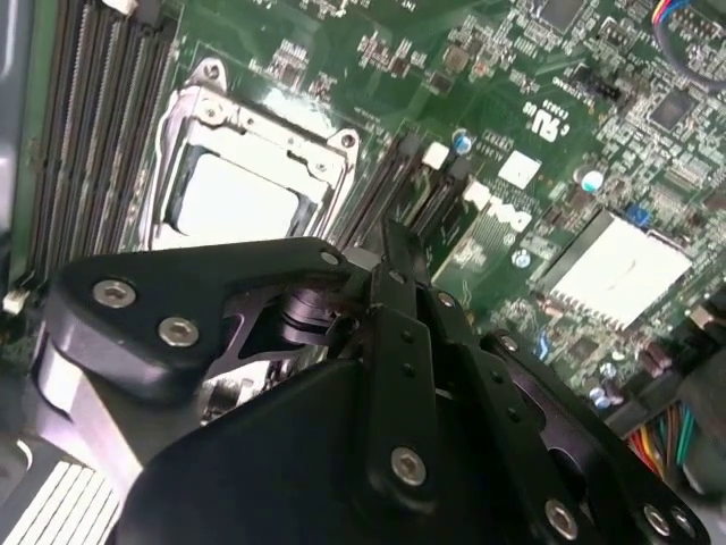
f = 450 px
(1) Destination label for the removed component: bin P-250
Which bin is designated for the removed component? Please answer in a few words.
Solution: Bin P-250
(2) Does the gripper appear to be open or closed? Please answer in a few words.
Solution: Closed or nearly closed
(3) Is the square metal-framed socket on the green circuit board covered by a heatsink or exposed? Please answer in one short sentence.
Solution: The socket is exposed, with no heatsink mounted on it.
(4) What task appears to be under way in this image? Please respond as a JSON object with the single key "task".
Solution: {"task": "working on a computer motherboard with a robotic gripper"}
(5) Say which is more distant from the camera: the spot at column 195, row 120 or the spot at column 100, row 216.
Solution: the spot at column 100, row 216
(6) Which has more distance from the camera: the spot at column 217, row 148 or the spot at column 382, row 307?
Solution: the spot at column 217, row 148
